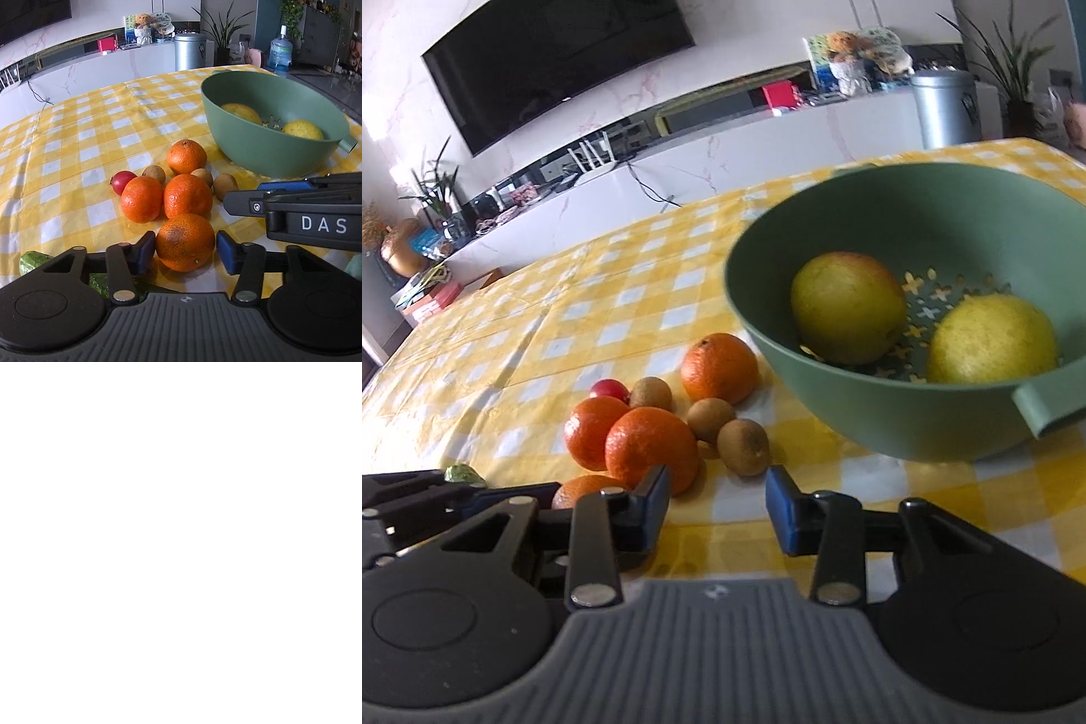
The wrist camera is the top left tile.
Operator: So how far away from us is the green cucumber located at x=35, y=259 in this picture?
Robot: ~13.4 cm
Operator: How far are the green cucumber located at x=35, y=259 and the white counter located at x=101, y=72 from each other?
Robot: ~163.0 cm
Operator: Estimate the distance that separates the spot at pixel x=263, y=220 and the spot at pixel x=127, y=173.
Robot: ~14.9 cm
